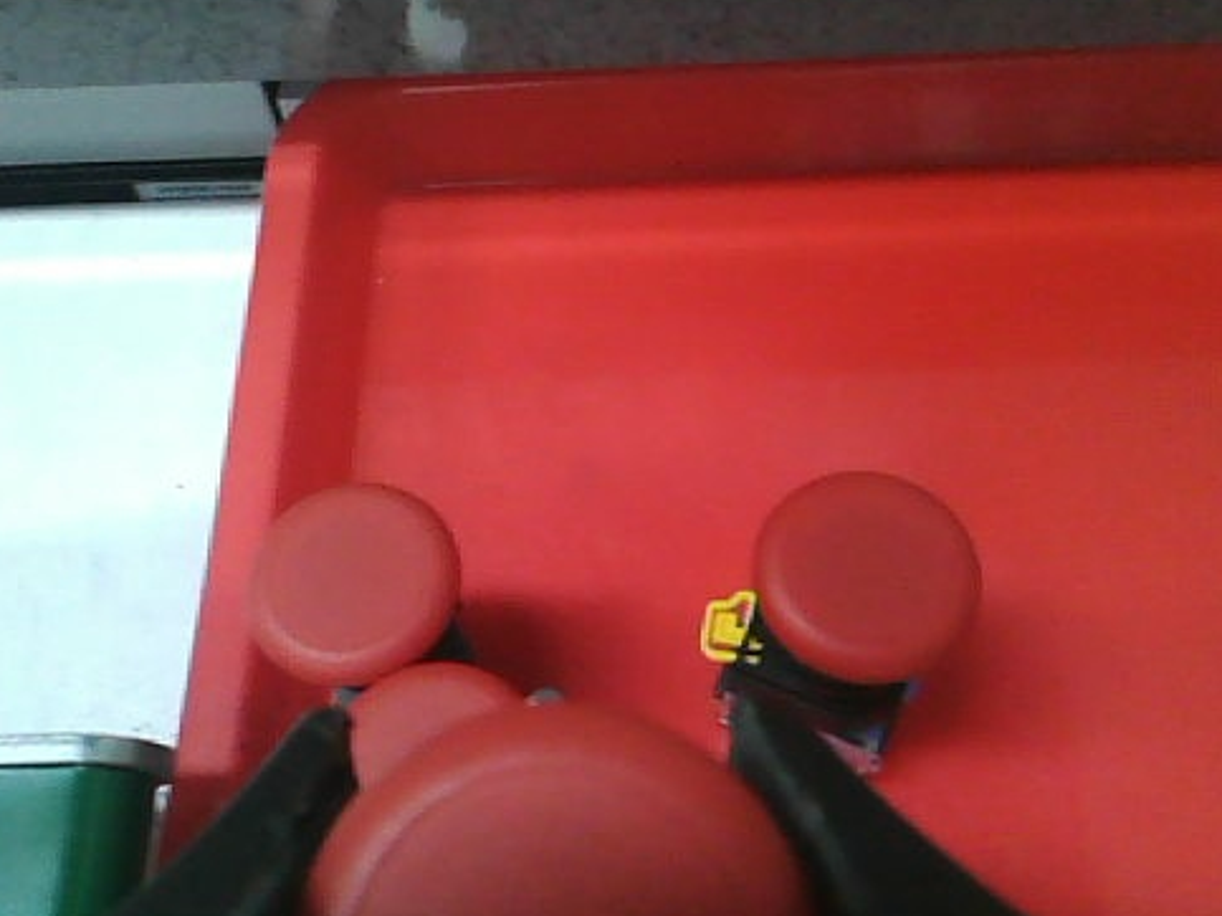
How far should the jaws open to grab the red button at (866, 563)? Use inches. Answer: 1.4 inches.
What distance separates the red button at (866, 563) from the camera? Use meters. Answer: 0.216 meters.
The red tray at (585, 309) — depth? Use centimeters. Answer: 33.3 centimeters.
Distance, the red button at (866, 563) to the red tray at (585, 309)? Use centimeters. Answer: 13.8 centimeters.
